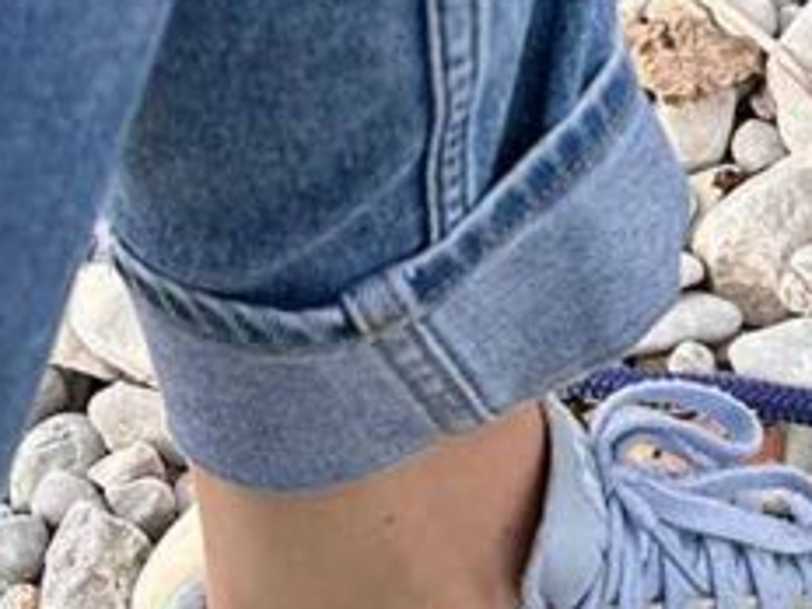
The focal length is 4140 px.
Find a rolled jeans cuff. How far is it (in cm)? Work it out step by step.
Position in the image: (432, 316)
Edge pixels: (180, 442), (684, 190)
Size in pixels = √((684 − 180)² + (442 − 190)²) = 563 px
Physical size ≈ 12.7 cm
Distance from the camera = focal length × physical size ÷ size in pixels = 4140 × 12.7 ÷ 563 = 93.4 cm
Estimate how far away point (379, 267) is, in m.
0.91
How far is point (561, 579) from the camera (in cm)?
104.9
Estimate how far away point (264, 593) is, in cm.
100.9
